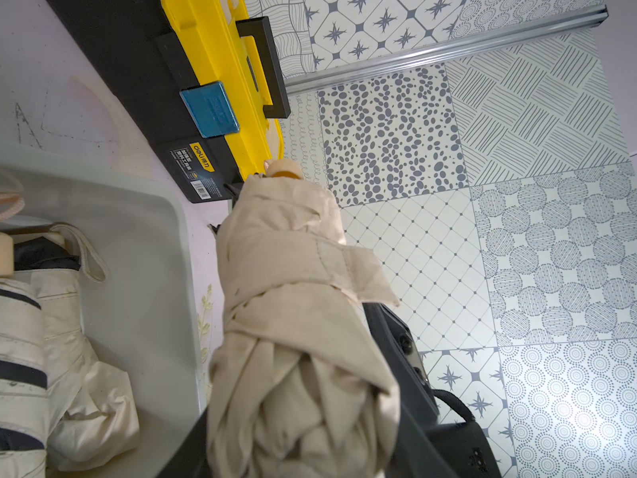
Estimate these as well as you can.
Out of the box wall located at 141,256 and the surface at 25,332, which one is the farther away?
box wall located at 141,256
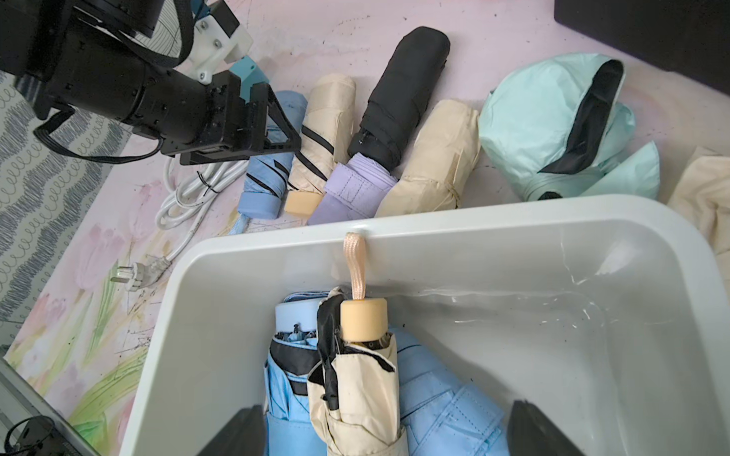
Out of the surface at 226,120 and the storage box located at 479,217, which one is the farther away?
surface at 226,120
